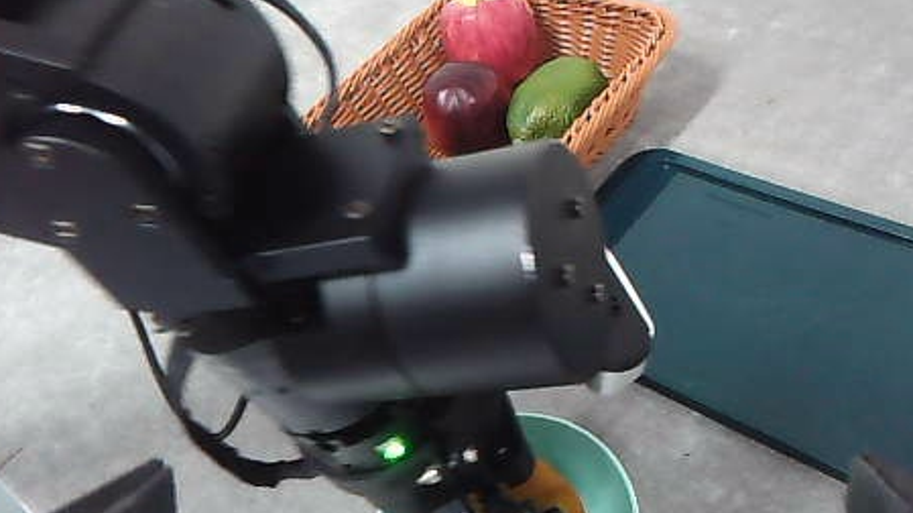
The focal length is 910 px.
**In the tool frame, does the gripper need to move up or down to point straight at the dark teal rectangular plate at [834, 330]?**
down

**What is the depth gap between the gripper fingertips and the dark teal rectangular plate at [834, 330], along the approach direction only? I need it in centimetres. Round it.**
34

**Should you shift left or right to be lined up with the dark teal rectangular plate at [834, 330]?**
right

